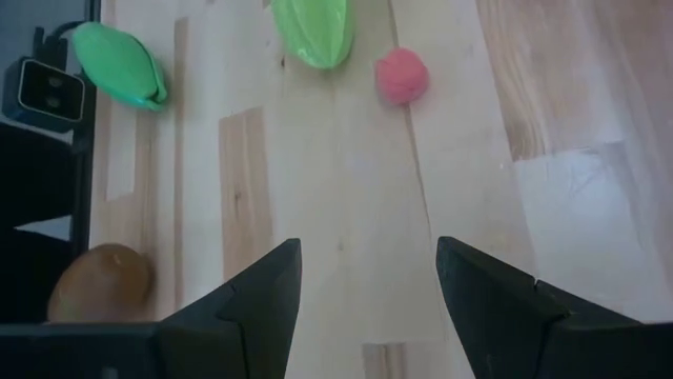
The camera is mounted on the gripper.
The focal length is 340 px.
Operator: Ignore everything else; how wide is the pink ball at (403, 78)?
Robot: About 25 mm
